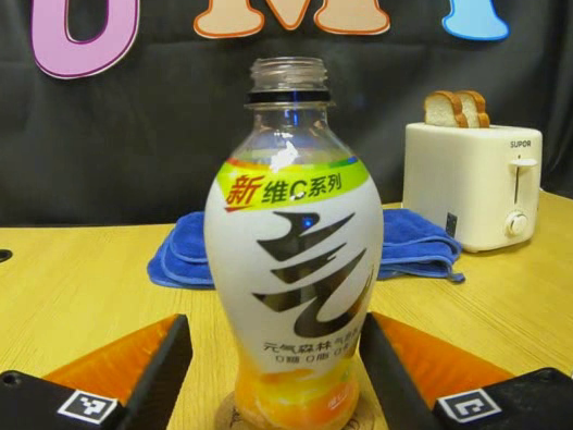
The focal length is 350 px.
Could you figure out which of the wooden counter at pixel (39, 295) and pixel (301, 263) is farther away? The wooden counter at pixel (39, 295).
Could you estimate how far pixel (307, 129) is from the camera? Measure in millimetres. 104 mm.
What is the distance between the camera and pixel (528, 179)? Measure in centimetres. 34.2 cm.
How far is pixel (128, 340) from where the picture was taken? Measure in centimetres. 12.3 cm.
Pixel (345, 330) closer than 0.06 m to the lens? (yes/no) No.
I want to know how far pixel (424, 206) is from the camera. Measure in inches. 17.8 in.
